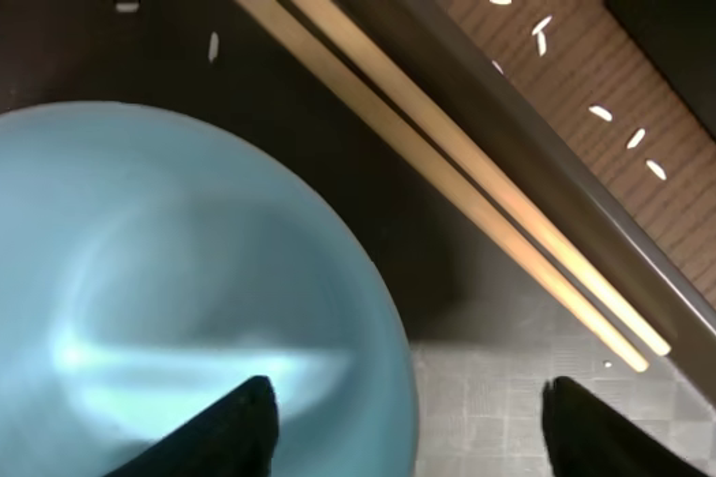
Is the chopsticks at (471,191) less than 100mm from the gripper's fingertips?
yes
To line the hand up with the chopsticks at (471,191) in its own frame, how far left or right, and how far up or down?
right: 19mm / up: 32mm
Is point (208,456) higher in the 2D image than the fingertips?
no
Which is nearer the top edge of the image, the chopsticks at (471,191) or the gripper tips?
the chopsticks at (471,191)
